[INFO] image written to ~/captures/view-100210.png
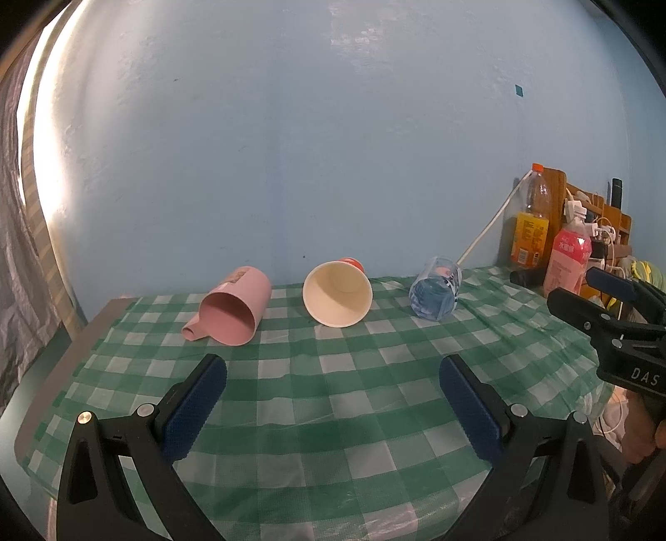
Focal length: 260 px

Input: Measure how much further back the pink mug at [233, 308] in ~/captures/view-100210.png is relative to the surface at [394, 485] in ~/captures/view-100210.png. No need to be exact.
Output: about 7 inches
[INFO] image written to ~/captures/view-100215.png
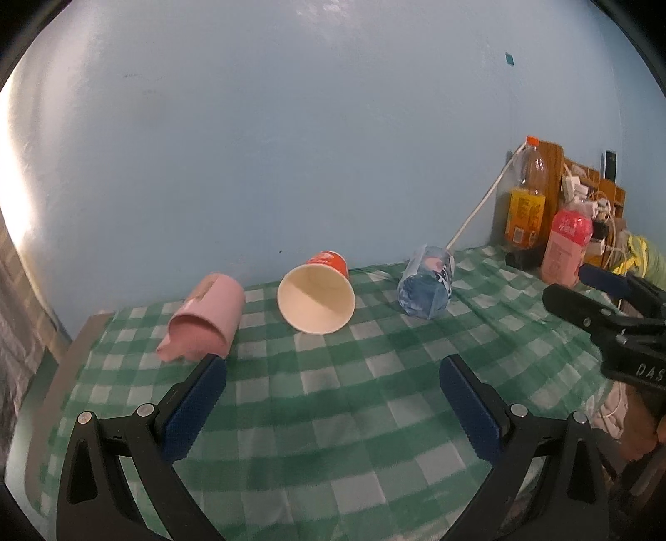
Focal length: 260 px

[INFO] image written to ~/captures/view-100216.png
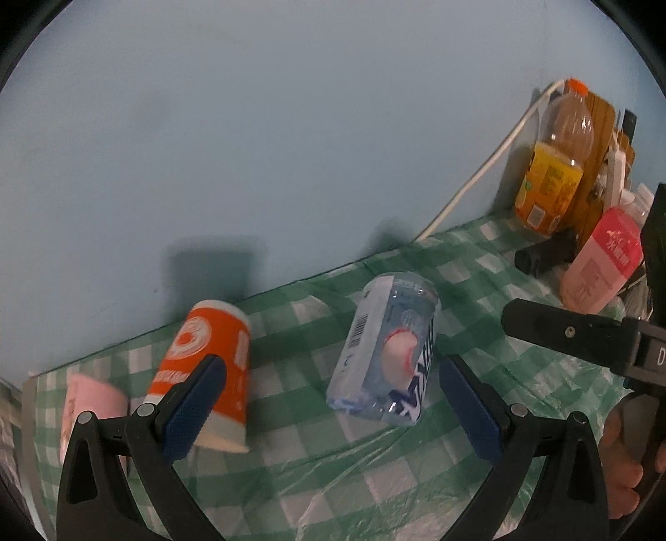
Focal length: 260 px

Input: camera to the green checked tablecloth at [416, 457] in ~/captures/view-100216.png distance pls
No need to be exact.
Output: about 6 inches
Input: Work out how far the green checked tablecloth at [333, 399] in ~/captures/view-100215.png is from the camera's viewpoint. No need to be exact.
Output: about 9 inches
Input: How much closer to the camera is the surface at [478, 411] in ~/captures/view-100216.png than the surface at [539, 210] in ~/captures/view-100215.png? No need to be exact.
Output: 13 inches
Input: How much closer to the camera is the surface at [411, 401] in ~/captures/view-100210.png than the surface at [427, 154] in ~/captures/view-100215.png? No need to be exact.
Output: 7 inches
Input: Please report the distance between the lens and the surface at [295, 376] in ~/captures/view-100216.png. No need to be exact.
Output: about 8 inches
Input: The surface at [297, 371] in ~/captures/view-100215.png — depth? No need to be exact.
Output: about 10 inches
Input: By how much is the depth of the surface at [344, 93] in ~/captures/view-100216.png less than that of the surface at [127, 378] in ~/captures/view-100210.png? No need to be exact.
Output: 2 inches
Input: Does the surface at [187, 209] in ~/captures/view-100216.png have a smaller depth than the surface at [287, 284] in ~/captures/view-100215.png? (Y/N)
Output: Y
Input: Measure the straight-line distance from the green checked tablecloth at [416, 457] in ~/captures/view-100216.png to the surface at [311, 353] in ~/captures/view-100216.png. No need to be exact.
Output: about 5 inches
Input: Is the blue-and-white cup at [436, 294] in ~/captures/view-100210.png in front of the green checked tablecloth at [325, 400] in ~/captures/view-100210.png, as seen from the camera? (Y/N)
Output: N
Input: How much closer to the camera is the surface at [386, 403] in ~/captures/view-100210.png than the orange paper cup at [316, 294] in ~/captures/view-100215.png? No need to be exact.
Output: 5 inches
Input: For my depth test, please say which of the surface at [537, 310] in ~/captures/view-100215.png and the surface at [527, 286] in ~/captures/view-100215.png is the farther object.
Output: the surface at [527, 286] in ~/captures/view-100215.png
